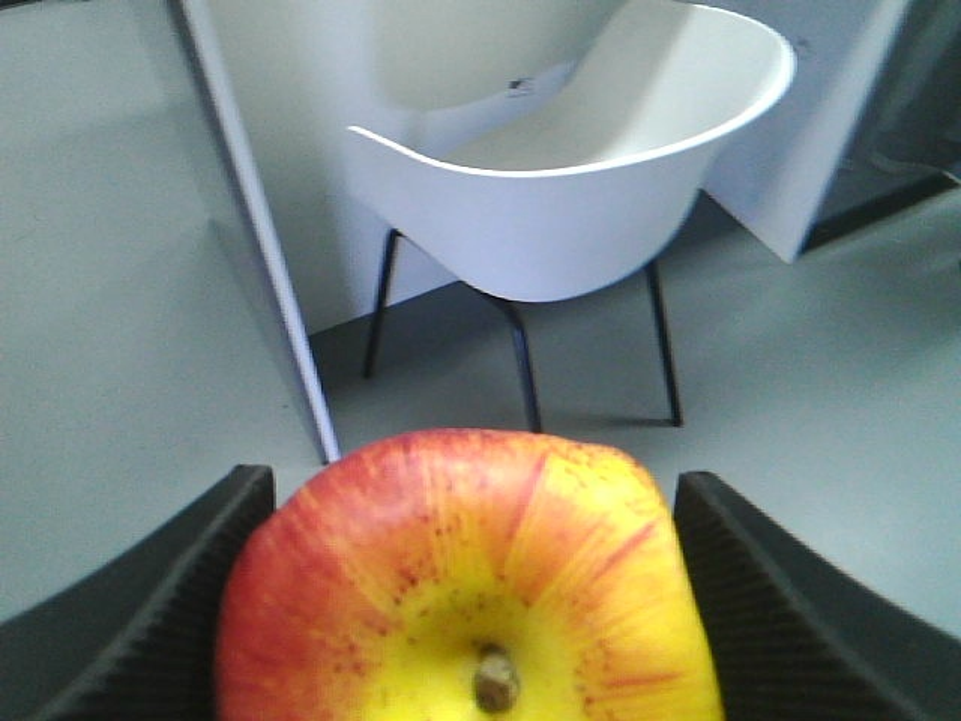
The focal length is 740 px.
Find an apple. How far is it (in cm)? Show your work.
Pixel: (467, 565)
Opposite edges: (233, 575), (686, 575)
Span in pixels = 686 - 233 = 453 px
Physical span ~ 6.0 cm
Distance = focal length * physical span / span in pixels = 740 * 6.0 / 453 = 9.8 cm
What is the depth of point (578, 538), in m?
0.098
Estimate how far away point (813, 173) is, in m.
1.601
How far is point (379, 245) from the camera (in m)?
1.500
